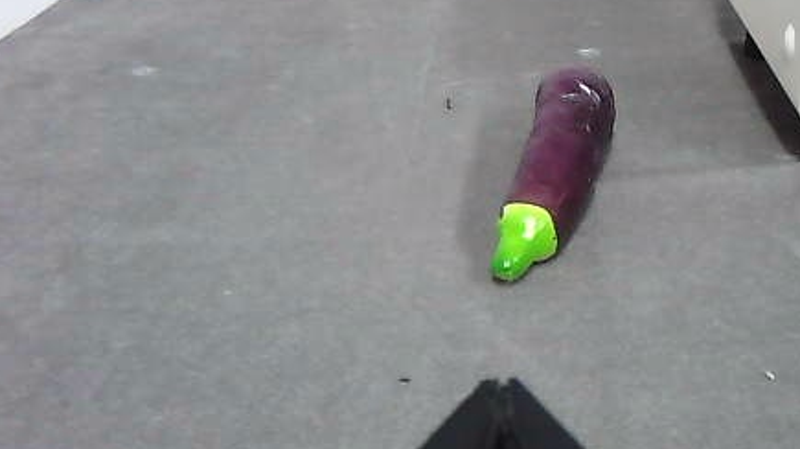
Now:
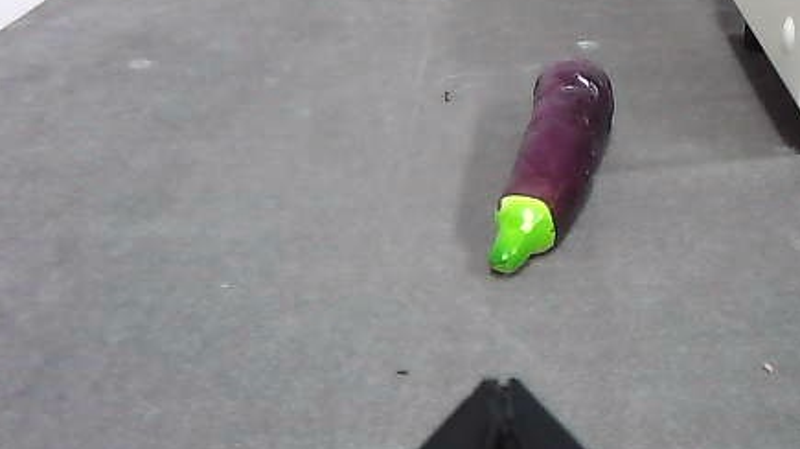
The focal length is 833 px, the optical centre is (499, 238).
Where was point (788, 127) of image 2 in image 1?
[789, 135]
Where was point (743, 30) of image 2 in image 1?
[744, 38]
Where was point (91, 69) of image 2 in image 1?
[94, 76]
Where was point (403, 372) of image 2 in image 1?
[406, 380]
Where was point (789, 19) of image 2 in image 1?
[790, 27]
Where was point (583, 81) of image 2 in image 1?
[585, 89]
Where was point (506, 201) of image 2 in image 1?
[508, 209]
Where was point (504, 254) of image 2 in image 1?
[506, 262]
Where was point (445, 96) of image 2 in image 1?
[447, 104]
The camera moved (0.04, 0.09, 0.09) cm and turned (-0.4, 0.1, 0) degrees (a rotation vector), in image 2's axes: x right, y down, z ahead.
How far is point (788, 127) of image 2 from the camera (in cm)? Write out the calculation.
Match in image 1: (789, 135)
Lens distortion: small
Without the rotation = (789, 135) rotated by (0.4, -0.1, 0) degrees = (788, 129)
Shift in y = 129 − 127 = 2 px, too small to triangulate
Depth ≈ 46.1 cm
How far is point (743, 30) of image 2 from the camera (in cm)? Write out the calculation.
Match in image 1: (744, 38)
Lens distortion: small
Without the rotation = (744, 38) rotated by (0.4, -0.1, 0) degrees = (743, 32)
Shift in y = 32 − 30 = 2 px, too small to triangulate
Depth ≈ 56.9 cm
